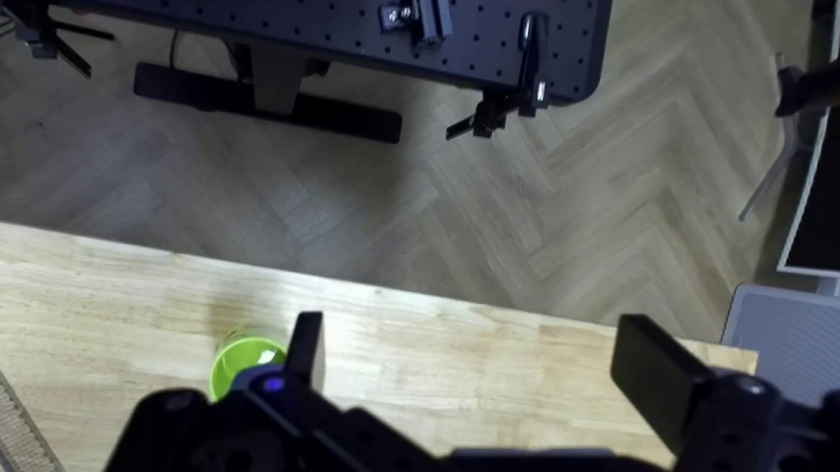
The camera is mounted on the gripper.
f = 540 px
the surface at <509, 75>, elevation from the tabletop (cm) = 5.8
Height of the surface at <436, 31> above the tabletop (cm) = 7.9
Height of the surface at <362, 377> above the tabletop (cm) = 0.0
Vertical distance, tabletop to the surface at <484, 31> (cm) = 5.4
